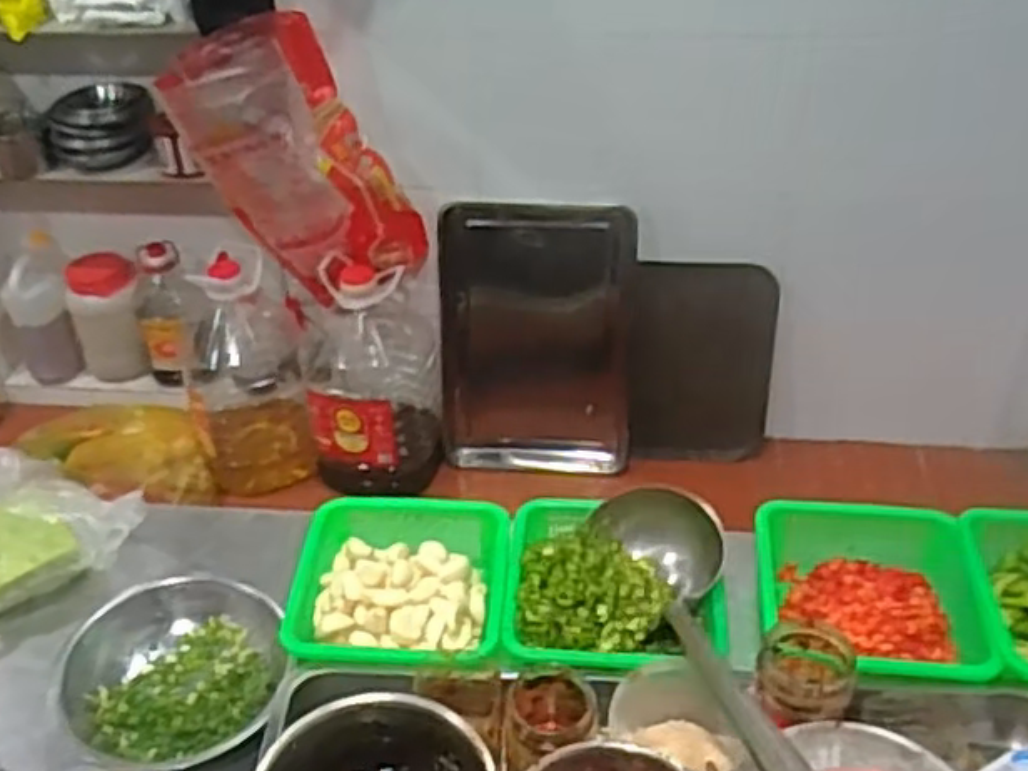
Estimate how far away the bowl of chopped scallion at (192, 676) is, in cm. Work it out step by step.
Edge pixels: (59, 669), (287, 669)
Real size ≈ 18.0 cm
Size in pixels = 287 − 59 = 228 px
Focal length ≈ 1050 px
Depth = focal length × real size / size in pixels = 1050 × 18.0 / 228 = 82.9 cm
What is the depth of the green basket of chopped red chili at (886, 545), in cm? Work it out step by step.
Edge pixels: (757, 589), (995, 605)
Real size ≈ 19.6 cm
Size in pixels = √((995 − 757)² + (605 − 589)²) = 239 px
Depth = focal length × real size / size in pixels = 1050 × 19.6 / 239 = 86.1 cm
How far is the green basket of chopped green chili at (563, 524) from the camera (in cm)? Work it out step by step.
Edge pixels: (508, 589), (725, 589)
Real size ≈ 17.7 cm
Size in pixels = 725 − 508 = 217 px
Depth = focal length × real size / size in pixels = 1050 × 17.7 / 217 = 85.6 cm
